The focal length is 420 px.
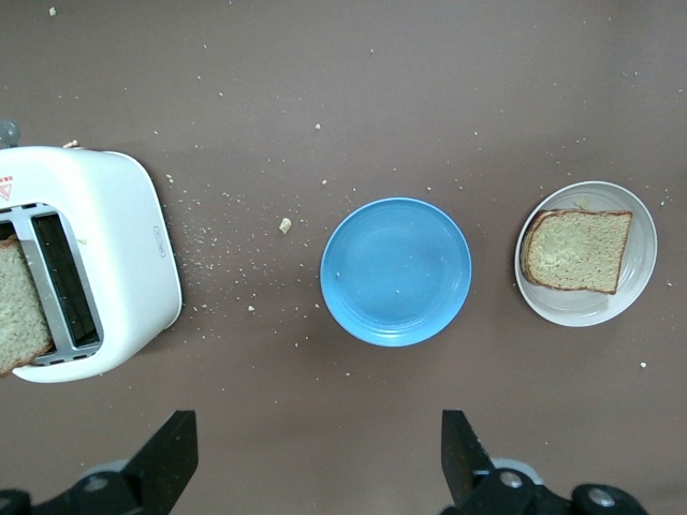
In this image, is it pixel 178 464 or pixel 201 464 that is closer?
pixel 178 464

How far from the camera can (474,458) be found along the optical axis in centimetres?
11.5

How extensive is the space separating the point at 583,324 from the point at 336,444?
39.0 centimetres

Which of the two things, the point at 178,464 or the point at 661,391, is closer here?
the point at 178,464

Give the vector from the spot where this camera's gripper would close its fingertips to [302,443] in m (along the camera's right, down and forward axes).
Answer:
(-0.055, 0.201, 0.438)

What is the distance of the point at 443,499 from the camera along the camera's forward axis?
0.63 meters

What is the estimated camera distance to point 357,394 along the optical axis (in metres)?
0.59

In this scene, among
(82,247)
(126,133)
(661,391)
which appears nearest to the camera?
(82,247)

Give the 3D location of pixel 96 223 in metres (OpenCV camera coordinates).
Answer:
(-0.228, -0.035, 0.376)

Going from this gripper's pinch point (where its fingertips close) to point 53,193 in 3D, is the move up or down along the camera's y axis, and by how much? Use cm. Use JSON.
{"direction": "up", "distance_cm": 12.3}

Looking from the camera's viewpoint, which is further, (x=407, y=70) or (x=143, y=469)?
(x=407, y=70)

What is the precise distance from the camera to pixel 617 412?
625 mm

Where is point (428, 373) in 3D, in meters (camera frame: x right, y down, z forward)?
(0.117, 0.160, 0.594)

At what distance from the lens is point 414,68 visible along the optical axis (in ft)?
1.69

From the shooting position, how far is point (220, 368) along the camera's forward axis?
57.3 centimetres

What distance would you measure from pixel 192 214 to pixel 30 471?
438mm

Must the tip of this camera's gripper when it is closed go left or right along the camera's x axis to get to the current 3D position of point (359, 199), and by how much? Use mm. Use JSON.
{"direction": "right", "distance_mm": 26}

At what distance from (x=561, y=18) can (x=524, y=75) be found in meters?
0.08

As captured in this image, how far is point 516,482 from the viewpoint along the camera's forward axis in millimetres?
101

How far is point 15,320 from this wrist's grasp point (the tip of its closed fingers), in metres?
0.34

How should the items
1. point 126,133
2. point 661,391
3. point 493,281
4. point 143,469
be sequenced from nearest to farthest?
point 143,469 → point 126,133 → point 493,281 → point 661,391

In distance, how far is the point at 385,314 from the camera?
1.859 feet

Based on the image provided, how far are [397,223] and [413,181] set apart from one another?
2.33 inches

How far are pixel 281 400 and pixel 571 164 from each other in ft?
1.68

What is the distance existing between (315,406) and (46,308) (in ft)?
1.16

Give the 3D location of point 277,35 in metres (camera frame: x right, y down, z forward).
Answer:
(-0.084, -0.274, 0.499)

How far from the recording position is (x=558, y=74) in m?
0.53
